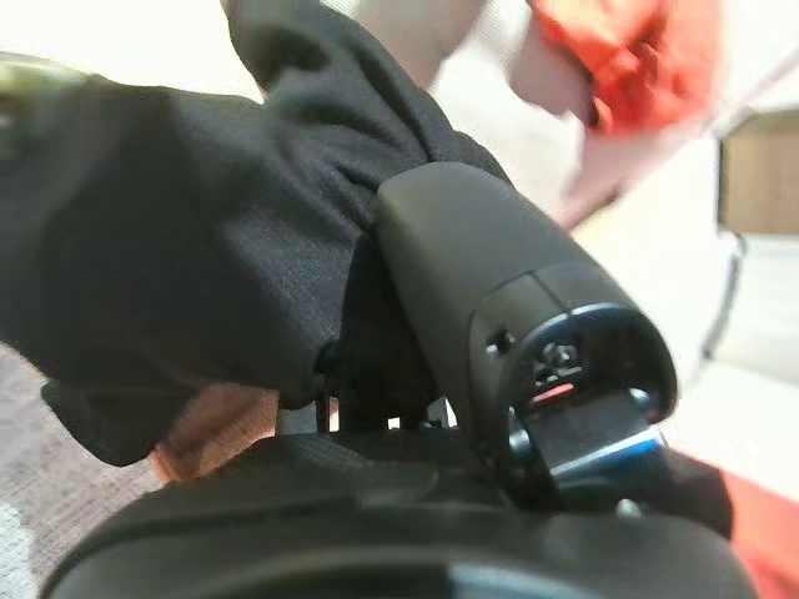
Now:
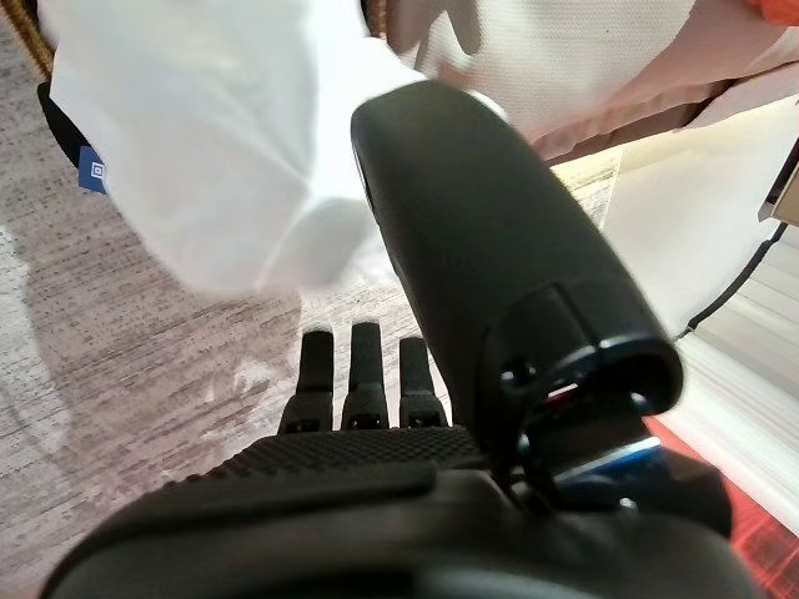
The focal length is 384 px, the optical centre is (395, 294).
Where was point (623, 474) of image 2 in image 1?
on the gripper
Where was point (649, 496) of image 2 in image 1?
on the gripper
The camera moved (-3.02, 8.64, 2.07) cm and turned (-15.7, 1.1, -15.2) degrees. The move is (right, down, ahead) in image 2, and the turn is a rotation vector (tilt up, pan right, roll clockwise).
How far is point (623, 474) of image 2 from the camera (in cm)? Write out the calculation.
Same point in image 1: it moves with the camera, so can't triangulate
Depth ≈ 5.0 cm
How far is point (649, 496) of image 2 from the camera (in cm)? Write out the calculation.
Same point in image 1: it moves with the camera, so can't triangulate
Depth ≈ 5.1 cm
